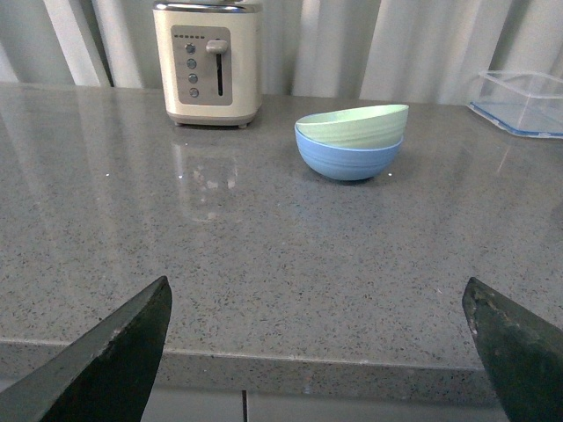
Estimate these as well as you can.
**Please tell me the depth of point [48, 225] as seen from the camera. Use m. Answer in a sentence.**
The camera sees point [48, 225] at a depth of 0.34 meters.

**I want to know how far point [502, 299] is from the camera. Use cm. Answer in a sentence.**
The distance between the lens and point [502, 299] is 9 centimeters.

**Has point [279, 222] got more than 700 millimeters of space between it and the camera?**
Nope

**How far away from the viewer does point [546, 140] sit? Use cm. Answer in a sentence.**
The depth of point [546, 140] is 62 centimeters.

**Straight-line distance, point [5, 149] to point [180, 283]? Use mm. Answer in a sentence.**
From point [5, 149] to point [180, 283] it is 410 millimeters.

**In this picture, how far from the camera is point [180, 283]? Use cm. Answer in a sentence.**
Relative to the camera, point [180, 283] sits at a depth of 28 centimeters.

